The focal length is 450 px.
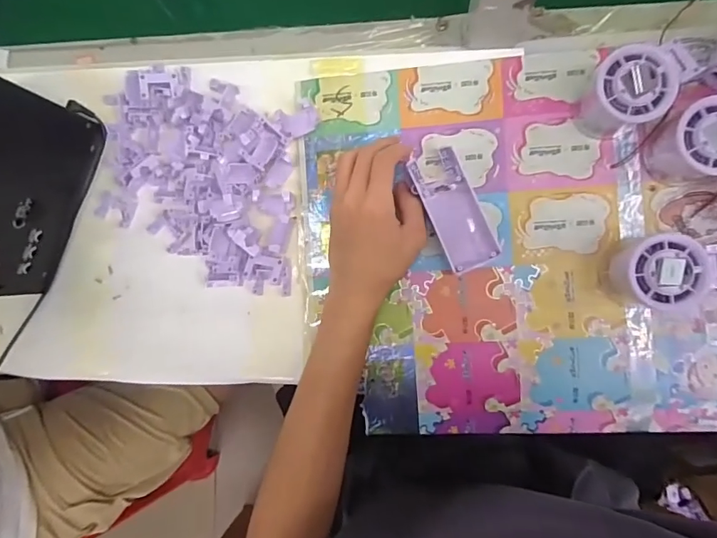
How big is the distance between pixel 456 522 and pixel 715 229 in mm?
324

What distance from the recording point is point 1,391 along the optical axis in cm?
67.0

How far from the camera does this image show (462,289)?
41.5 cm

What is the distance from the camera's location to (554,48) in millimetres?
410

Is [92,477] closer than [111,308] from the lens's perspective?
No

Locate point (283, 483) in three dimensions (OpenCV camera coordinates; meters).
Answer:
(-0.060, 0.169, 0.358)

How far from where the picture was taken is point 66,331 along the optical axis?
18.29 inches

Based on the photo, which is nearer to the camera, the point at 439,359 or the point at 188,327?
the point at 439,359

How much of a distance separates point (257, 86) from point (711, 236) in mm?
422

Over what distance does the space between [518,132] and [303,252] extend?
0.730 feet

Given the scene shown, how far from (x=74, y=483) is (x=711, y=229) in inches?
32.03

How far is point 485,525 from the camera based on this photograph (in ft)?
1.08

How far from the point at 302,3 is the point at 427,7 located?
0.14 metres

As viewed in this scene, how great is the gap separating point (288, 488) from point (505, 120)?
361mm

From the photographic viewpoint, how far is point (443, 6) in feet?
1.66

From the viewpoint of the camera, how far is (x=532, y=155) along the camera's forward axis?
0.41 meters

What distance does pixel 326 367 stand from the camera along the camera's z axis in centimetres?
38.0

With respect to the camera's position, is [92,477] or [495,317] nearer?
[495,317]

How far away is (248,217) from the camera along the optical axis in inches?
17.02

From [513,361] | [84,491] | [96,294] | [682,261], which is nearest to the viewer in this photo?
[682,261]

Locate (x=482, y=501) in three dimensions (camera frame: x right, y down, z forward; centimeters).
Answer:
(10.1, 19.1, 37.9)

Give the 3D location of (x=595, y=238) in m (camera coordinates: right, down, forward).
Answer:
(0.206, -0.027, 0.405)

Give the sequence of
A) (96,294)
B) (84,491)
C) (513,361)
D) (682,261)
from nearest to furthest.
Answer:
(682,261) < (513,361) < (96,294) < (84,491)
